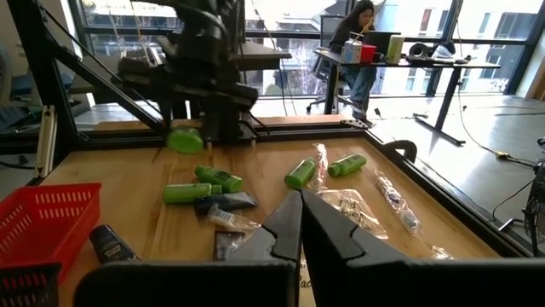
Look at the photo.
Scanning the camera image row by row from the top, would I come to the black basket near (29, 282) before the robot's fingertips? No
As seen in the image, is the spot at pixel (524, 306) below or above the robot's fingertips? Below
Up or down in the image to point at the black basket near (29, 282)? Down
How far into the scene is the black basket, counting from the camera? 28.8 centimetres
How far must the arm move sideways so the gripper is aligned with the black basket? 27.5 centimetres left
